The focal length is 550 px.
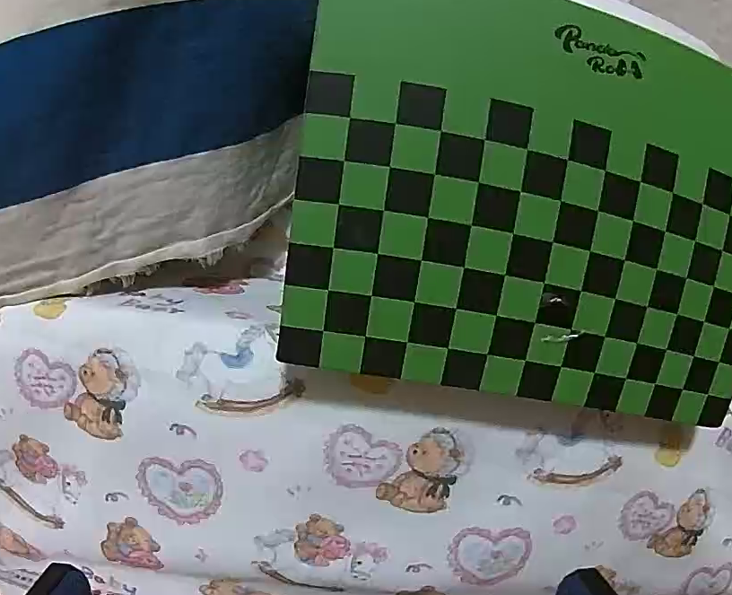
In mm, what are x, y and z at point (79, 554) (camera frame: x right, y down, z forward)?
(-134, 115, 210)

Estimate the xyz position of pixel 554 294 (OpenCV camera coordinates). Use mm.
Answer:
(60, -3, 169)

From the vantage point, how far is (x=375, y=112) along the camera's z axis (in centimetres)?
15.6

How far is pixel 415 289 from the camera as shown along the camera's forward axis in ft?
0.553

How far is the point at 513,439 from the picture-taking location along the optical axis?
0.202 metres

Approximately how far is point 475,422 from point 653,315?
77 mm

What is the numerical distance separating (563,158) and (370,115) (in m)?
0.059

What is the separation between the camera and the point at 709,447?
0.674 ft

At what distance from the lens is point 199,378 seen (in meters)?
0.196

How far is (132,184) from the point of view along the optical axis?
0.203 meters

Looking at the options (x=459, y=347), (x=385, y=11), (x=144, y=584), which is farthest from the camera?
(x=144, y=584)

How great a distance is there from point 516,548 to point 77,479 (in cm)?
19.2

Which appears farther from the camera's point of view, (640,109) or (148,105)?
(148,105)

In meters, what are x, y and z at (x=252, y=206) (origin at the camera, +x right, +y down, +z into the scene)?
(-0.051, -0.042, 0.247)

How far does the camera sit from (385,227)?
0.164 metres

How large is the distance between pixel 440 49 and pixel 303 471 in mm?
156

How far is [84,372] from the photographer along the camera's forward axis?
19.6 centimetres

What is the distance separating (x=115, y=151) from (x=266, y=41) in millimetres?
75

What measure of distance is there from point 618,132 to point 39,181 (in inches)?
7.94

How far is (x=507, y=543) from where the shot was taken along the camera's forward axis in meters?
0.209

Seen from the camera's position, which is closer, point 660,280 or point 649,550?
point 660,280

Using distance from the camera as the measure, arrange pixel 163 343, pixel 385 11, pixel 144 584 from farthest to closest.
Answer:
pixel 144 584
pixel 163 343
pixel 385 11

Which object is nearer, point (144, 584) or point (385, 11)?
point (385, 11)
